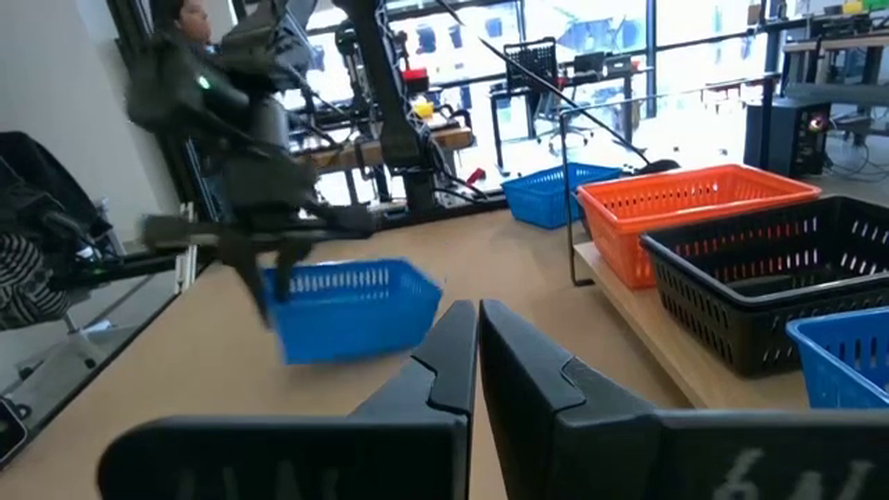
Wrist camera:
[INFO] wrist-cam gripper alignment to the glossy blue perforated plastic basket seen at (841, 339): 19.0 centimetres right, then 6.6 centimetres down
[INFO] the glossy blue perforated plastic basket seen at (841, 339) depth along approach from the gripper tips: 10.1 centimetres
[INFO] the black basket seen at (757, 270) lateral side vs the fingertips: right
[INFO] the black basket seen at (757, 270) along-axis offset from the fingertips: 23.9 centimetres
[INFO] end effector lateral offset to the orange basket seen at (636, 206): 19.8 centimetres right
[INFO] forward gap from fingertips along the gripper's pointing direction to the orange basket seen at (636, 206): 38.1 centimetres
